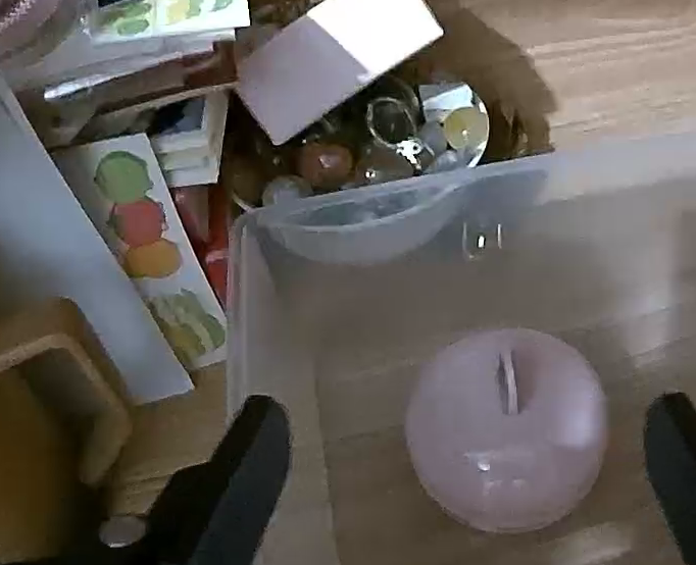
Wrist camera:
Q: Checking: how far is point (463, 463) from my camera right now? (in cm) A rough figure will do. Leave out the unit.
A: 16
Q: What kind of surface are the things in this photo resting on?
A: They are on a light brown surface with a wood grain.
Q: Okay, the pink round gadget at (505, 443) versus point (296, 103): which one's closer to the camera?
A: pink round gadget at (505, 443)
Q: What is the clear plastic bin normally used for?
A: Storing or carrying things
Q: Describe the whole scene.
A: Two dark gripper fingers reach in from the bottom of the view, over a see-through plastic bin with a round, shiny pink object in it. Behind the bin is a bowl of assorted round beads or stones with a pale box leaning over it. Cards with colorful painted blobs and other clutter are on the left.
Q: Find the depth of point (430, 328). (in cm) A rough figure will do. Leave out the unit.
A: 24
Q: Find the distance between point (557, 156) and the camera. (in cm) A rough figure will do. Leave out the unit.
A: 19
